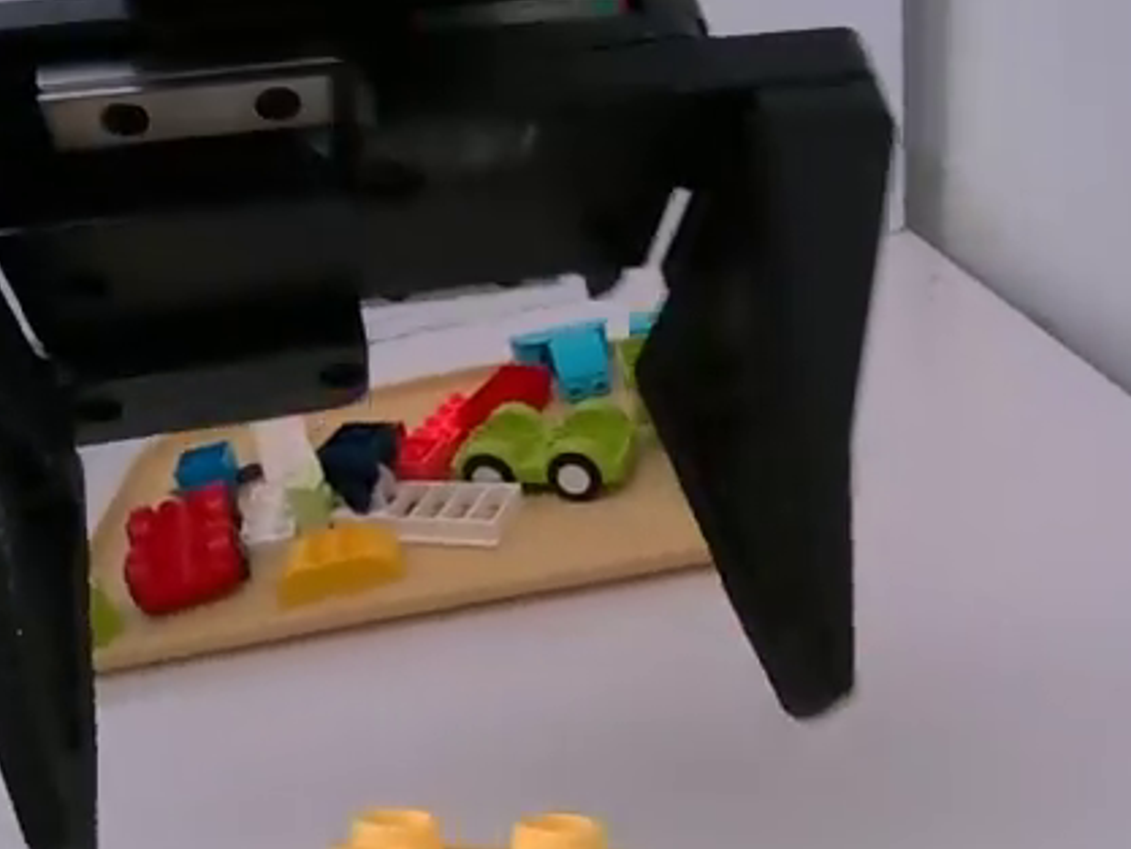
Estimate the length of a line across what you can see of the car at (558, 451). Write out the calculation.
Actual size ~ 9.5 cm
Endpoints: (459, 451), (636, 451)
Apparent size = 636 - 459 = 177 px
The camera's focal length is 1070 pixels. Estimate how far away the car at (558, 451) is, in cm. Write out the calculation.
Distance = focal length * actual size / apparent size = 1070 * 9.5 / 177 = 57.4 cm
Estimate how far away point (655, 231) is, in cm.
16.9
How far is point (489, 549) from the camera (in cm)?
53.9
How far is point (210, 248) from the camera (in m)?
0.158
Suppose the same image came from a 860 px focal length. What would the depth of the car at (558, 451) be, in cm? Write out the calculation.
Distance = focal length * actual size / apparent size = 860 * 9.5 / 177 = 46.2 cm
